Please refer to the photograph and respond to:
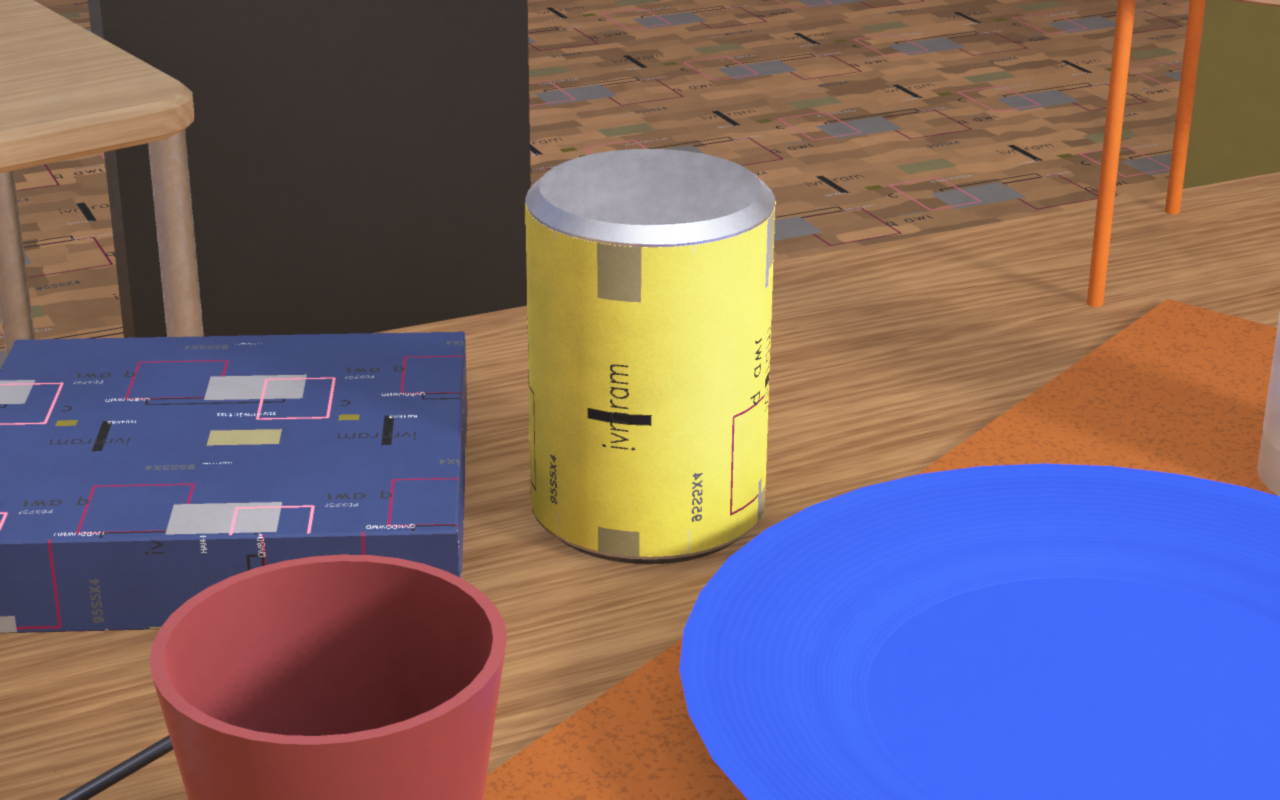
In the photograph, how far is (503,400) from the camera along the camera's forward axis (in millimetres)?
758

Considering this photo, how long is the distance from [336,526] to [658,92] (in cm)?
255.7

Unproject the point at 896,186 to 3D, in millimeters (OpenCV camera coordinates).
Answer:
(330, -275, 2769)

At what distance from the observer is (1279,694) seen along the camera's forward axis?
1.905 feet

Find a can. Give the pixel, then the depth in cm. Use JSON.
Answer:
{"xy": [649, 352], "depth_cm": 61.9}

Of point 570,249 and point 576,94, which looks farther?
point 576,94

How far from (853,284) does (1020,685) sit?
0.979ft

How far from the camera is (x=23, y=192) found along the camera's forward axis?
2.731 meters

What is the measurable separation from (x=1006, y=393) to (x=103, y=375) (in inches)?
12.27

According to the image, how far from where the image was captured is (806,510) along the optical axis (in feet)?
2.126

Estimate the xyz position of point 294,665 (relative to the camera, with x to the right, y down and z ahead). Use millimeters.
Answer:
(-80, 62, 500)

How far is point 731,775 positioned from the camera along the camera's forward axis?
526 mm

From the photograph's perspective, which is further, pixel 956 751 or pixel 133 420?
pixel 133 420

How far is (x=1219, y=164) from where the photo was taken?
8.607 feet

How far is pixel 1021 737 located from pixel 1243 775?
56 millimetres

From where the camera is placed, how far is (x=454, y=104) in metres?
2.120

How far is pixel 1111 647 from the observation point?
1.974 ft
